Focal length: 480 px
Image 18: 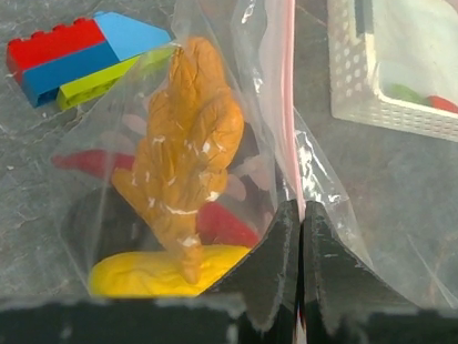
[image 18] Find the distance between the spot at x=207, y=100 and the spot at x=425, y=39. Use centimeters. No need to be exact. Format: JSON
{"answer_cm": 42}
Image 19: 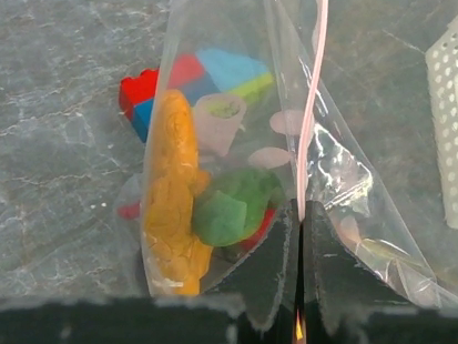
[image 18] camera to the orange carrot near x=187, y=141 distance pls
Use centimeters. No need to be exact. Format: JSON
{"answer_cm": 25}
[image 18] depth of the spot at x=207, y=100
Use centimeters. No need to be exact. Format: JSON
{"answer_cm": 24}
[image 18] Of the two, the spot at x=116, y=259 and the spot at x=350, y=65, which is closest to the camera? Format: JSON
{"answer": "spot at x=116, y=259"}
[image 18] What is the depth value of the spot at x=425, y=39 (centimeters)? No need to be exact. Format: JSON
{"answer_cm": 55}
